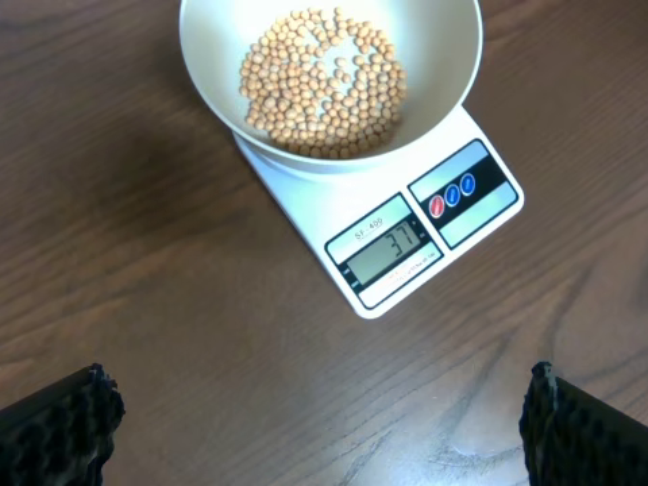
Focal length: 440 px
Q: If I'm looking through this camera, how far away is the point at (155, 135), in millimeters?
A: The camera is 328 millimeters from the point at (155, 135).
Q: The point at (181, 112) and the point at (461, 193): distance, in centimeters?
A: Approximately 21.7 centimeters.
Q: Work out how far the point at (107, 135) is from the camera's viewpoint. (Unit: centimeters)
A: The depth is 32.6 centimeters.
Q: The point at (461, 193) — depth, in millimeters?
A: Maybe 315 millimeters.
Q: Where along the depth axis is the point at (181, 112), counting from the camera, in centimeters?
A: About 33.3 centimeters.
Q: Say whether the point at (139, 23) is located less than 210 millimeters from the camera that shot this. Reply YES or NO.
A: NO
